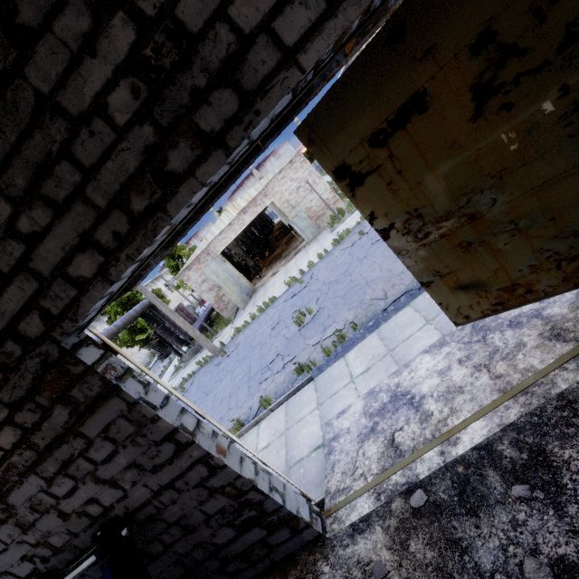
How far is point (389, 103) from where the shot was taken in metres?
3.19

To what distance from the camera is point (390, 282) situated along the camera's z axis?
8.05 m

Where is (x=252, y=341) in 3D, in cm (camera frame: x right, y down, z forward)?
(-173, 246, 1367)

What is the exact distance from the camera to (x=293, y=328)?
10977 millimetres

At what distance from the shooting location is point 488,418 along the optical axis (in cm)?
335

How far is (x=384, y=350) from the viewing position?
6.25 metres

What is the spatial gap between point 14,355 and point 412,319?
637 centimetres

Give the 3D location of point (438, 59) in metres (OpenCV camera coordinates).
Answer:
(1.46, -2.26, 2.84)

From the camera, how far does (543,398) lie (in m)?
3.10

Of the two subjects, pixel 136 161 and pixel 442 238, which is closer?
pixel 136 161

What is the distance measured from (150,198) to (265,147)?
2.19m

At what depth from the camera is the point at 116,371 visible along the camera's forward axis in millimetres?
3029

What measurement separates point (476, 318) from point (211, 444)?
4145 millimetres

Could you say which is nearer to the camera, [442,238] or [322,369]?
[442,238]

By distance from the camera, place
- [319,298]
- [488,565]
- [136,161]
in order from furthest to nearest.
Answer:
1. [319,298]
2. [488,565]
3. [136,161]

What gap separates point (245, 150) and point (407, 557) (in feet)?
14.1

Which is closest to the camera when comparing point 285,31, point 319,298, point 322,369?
point 285,31

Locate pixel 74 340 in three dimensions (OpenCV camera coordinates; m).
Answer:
(-2.16, 0.51, 2.91)

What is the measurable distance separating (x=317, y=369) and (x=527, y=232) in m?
5.44

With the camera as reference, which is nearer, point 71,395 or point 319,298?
point 71,395

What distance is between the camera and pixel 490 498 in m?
2.82

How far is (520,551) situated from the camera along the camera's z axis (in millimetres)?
2438

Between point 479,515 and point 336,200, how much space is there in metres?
19.6
